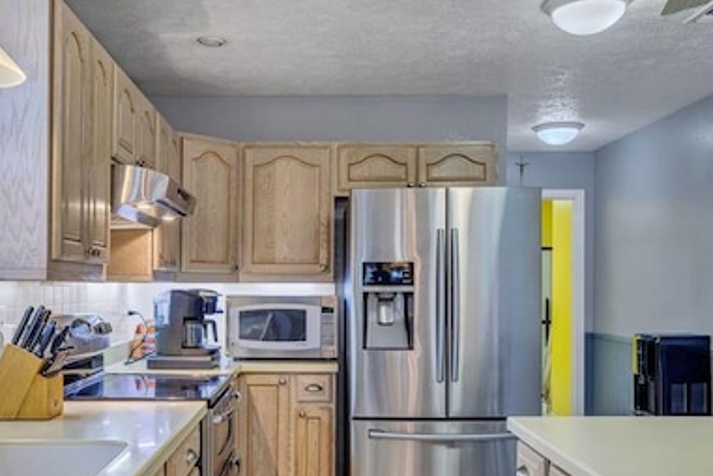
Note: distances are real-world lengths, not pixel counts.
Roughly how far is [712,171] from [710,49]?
1.06 meters

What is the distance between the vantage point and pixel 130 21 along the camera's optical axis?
298 cm

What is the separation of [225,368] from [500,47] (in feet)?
6.93

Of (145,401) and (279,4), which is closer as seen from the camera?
(145,401)

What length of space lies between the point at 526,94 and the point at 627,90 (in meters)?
0.59

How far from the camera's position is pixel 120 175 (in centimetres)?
238

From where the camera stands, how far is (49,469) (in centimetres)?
158

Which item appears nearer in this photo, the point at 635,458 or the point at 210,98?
the point at 635,458

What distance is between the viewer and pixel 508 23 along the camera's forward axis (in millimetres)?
3133

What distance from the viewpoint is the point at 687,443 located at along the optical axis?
1752 millimetres

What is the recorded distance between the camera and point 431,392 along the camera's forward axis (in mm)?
3277

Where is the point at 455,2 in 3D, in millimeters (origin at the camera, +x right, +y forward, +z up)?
(406, 2886, 983)

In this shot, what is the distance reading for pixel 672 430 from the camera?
74.9 inches

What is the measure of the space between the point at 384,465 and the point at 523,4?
220cm

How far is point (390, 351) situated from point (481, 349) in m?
0.45

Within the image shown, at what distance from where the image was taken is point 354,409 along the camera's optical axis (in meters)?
3.29

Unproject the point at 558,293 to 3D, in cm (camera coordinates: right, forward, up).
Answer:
(200, 686, -56)

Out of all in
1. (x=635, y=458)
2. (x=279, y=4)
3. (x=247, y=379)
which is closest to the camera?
(x=635, y=458)

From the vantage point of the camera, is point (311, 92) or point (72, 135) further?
point (311, 92)

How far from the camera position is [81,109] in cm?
202

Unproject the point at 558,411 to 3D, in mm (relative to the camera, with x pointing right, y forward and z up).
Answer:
(1965, 6666, -1711)

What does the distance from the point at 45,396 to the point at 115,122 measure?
103 centimetres

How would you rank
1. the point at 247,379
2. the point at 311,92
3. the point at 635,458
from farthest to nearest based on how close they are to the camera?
1. the point at 311,92
2. the point at 247,379
3. the point at 635,458
